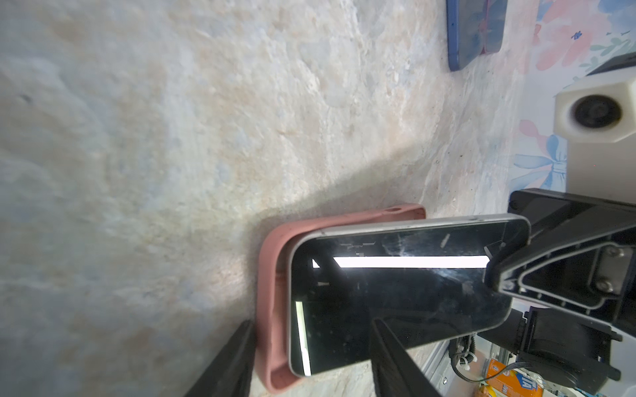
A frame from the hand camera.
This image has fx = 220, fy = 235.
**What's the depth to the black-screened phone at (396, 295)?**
4.5 in

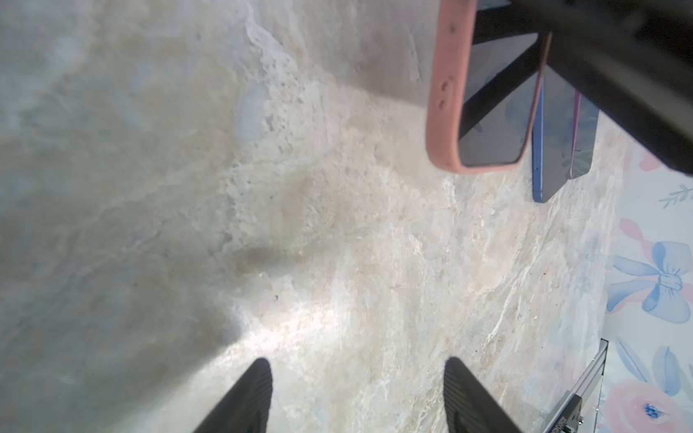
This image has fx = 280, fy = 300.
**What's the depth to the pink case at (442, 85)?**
3.2 in

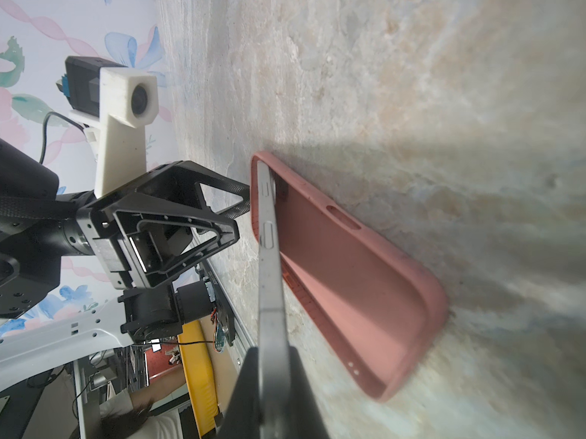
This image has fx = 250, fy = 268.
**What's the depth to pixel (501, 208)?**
3.0 in

